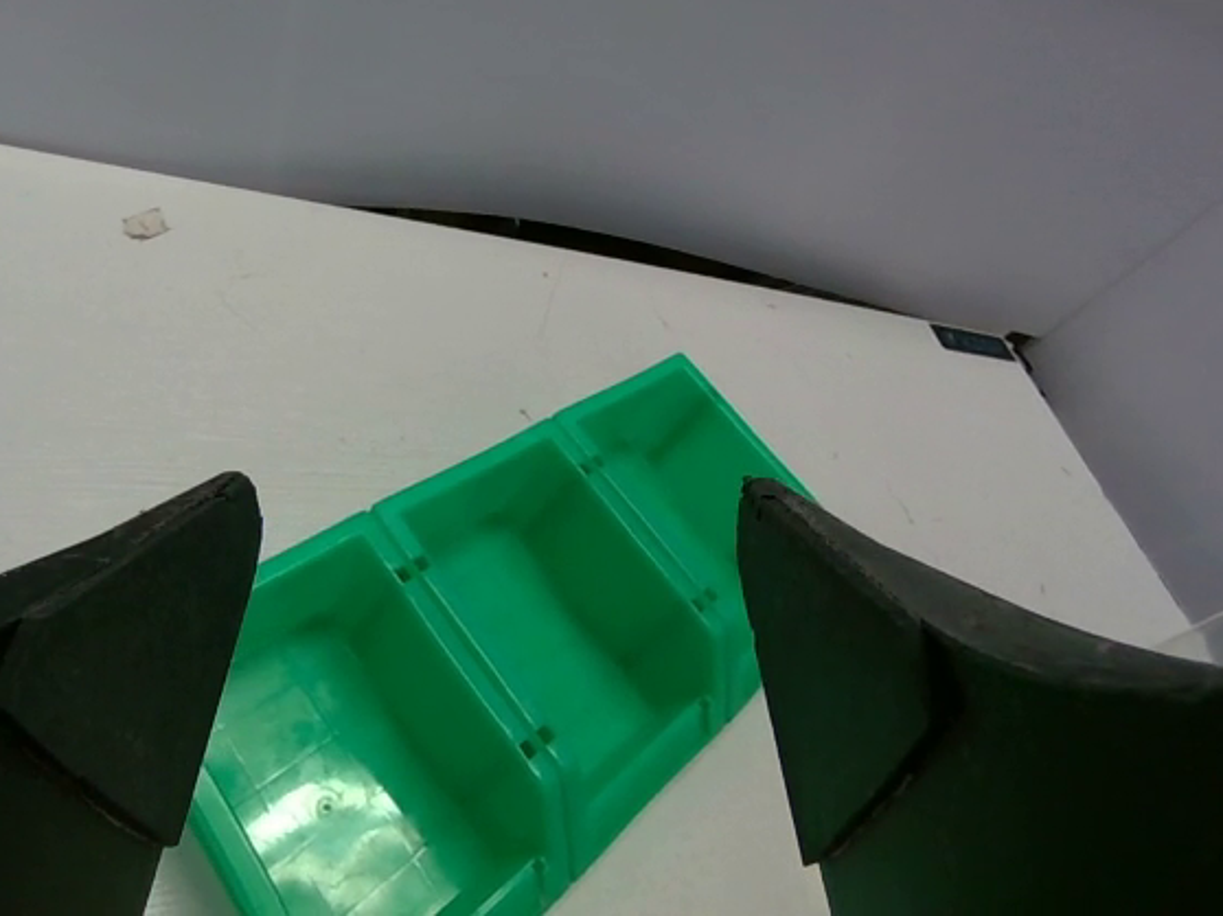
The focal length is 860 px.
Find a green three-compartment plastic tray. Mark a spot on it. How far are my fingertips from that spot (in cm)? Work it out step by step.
Where the fingertips would meet: at (493, 495), depth ~ 14.9 cm
Green three-compartment plastic tray: at (481, 669), depth ~ 36.2 cm
Forward = object depth - fingertip depth = 36.2 - 14.9 = 21.3 cm
Right of the fingertips ~ -1.3 cm
Down from the fingertips ~ 9.8 cm
Total distance = sqrt(forward**2 + right**2 + down**2) = sqrt(21.3**2 + (-1.3)**2 + 9.8**2) = 23.5 cm
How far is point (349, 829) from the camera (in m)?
0.37
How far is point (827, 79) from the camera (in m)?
0.65
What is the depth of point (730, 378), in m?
0.67
